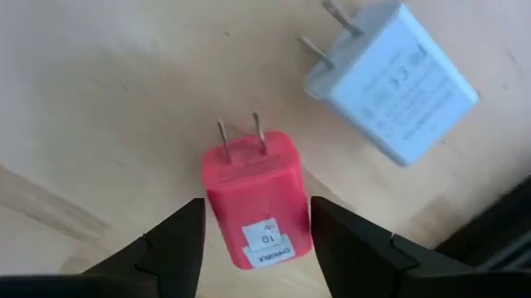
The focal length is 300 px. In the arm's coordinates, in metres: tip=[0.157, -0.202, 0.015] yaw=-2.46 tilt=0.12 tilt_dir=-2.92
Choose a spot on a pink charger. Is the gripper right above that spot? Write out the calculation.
Pink charger: at (252, 199)
Where the gripper would land: (264, 213)
Gap right in the picture ≈ -0.005 m
Gap up in the picture ≈ 0.009 m
Picture right, in the arm's axes = (cos(yaw), sin(yaw)) = (cos(-2.46), sin(-2.46)) = (-0.777, -0.630)
Picture up, in the arm's axes = (-sin(yaw), cos(yaw)) = (0.630, -0.777)
Move = gap right × picture right + gap up × picture up = -0.005 × (-0.777, -0.630) + 0.009 × (0.630, -0.777) = (0.010, -0.004) m
New position = tip + move = (0.157, -0.202) + (0.010, -0.004) = (0.167, -0.206) m
Distance to move = √(0.010² + (-0.004)²) = 0.011 m
Lined up (within 0.02 m)? 0.011 < 0.02, so yes
